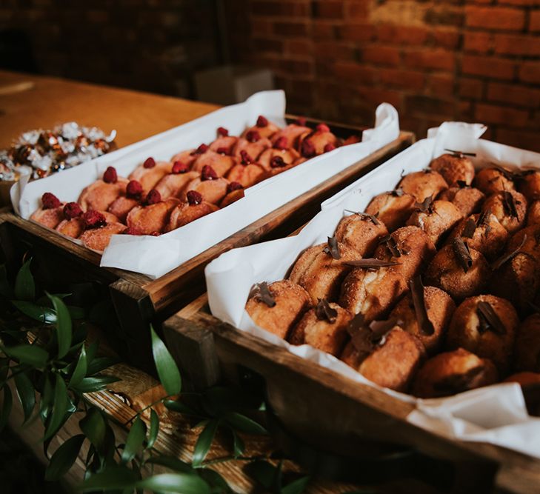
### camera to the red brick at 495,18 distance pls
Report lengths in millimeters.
2727 mm.

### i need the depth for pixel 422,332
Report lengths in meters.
1.295 m.

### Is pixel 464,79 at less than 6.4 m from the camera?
Yes.

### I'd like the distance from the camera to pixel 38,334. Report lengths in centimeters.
159.3 cm.

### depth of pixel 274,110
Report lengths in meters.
2.279 m.

